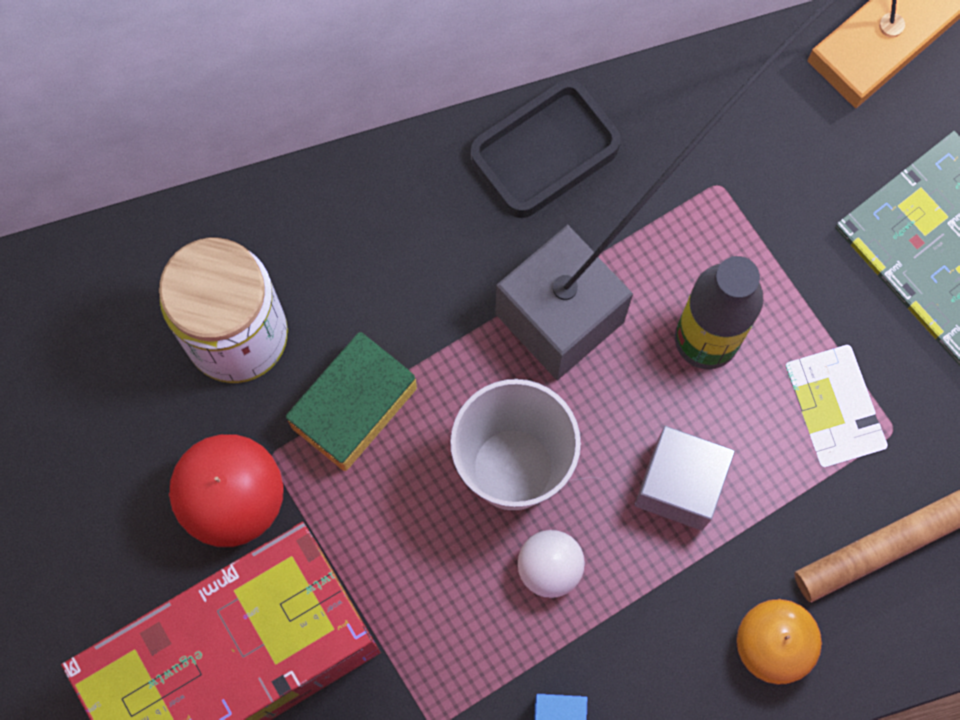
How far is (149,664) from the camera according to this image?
1122mm

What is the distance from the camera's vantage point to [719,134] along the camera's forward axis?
1.328 metres

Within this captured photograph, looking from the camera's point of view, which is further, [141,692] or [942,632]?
[942,632]

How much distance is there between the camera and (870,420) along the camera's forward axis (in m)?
1.266

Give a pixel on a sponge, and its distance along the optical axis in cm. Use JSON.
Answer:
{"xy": [352, 401], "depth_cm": 123.2}

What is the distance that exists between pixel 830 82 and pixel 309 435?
0.513m

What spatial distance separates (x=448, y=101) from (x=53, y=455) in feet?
1.995

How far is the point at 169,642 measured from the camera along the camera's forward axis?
1126 mm

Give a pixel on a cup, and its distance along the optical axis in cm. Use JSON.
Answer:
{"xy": [515, 443], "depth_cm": 125.8}

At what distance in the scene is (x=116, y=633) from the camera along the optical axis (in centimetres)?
112.8

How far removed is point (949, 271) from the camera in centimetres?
128.7

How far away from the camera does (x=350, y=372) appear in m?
1.238

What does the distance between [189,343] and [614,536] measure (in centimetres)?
35.0

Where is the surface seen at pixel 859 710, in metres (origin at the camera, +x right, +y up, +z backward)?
(0.281, -0.259, -1.211)

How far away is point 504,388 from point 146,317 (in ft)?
1.004

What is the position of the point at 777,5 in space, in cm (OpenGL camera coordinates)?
(30.9, 36.8, -169.7)

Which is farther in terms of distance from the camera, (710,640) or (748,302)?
(710,640)

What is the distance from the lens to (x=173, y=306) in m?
1.156
